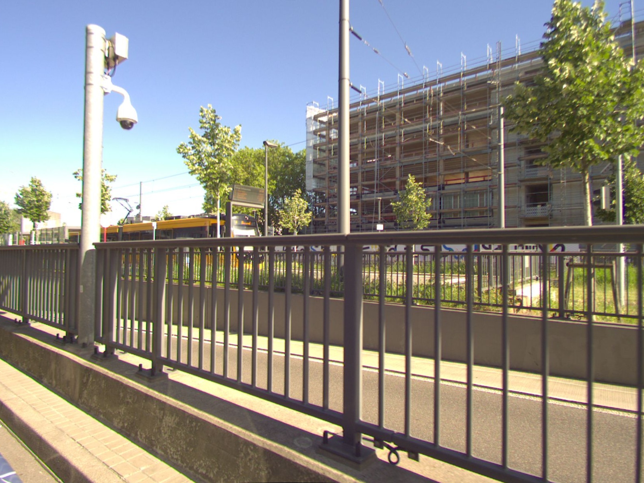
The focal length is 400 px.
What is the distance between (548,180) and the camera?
1564 inches

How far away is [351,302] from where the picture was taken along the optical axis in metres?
8.41

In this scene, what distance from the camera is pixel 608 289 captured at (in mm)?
15964

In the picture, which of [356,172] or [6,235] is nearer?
[6,235]

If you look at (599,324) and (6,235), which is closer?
(599,324)

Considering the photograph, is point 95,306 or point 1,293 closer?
point 1,293

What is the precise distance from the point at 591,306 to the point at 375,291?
3.71 metres

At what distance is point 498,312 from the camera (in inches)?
272

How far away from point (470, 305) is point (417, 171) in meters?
46.0

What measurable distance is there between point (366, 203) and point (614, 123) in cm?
4411

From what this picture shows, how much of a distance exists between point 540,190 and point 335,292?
4245 cm

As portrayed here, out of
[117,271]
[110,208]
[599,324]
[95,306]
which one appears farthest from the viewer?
[110,208]

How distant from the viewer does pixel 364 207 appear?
186ft

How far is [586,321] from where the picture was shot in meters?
6.06

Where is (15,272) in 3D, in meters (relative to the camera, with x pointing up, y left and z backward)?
(-0.41, 4.11, -5.10)

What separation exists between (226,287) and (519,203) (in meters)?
37.3

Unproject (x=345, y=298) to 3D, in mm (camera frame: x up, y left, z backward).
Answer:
(-1238, -521, -9098)

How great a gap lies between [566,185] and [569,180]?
1.62m

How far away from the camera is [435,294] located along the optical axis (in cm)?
833

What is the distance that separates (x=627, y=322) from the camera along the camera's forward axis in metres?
7.74

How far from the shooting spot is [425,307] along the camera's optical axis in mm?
7563

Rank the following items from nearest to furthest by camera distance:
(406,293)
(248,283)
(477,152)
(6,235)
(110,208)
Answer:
(406,293) → (248,283) → (110,208) → (6,235) → (477,152)

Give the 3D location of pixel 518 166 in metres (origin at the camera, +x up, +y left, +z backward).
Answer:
(7.15, -19.28, -41.06)
